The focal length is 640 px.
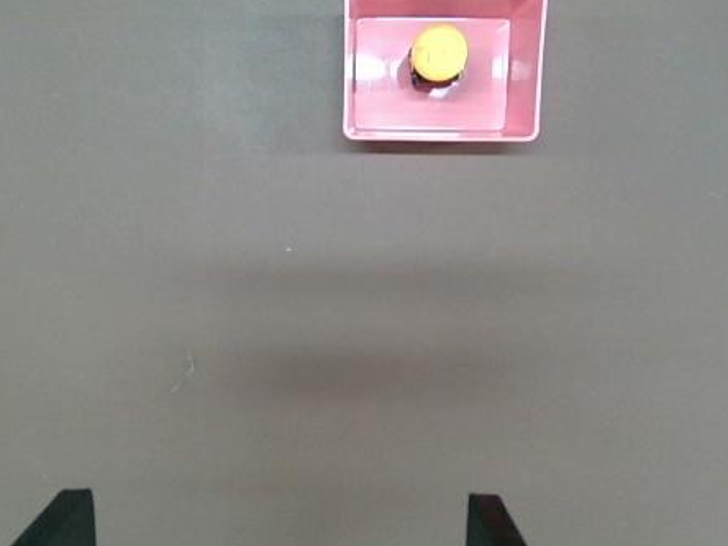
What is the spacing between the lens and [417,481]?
1.961ft

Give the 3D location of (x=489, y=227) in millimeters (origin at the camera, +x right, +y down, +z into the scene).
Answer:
(108, -39, 556)

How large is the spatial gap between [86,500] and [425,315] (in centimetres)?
44.3

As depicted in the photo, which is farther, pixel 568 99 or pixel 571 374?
pixel 571 374

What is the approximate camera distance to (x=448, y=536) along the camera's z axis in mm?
609

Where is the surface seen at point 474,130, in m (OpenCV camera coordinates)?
(0.092, -0.120, 0.539)

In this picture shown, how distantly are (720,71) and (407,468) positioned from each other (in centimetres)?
43.6

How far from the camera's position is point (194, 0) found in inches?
20.21

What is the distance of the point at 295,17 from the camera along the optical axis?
0.519 meters

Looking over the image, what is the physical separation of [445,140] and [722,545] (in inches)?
18.73

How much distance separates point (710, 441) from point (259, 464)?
1.374 feet

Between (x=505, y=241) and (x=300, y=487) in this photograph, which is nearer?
(x=505, y=241)

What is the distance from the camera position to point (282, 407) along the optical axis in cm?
58.0

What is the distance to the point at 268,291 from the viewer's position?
0.560 m

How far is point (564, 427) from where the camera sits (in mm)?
592

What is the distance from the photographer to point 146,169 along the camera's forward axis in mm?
537

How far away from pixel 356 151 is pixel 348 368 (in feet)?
0.631

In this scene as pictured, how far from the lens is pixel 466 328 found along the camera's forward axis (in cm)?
57.2

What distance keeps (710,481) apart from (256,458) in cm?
42.6

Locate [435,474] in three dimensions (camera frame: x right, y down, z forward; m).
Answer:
(0.066, 0.189, 0.597)
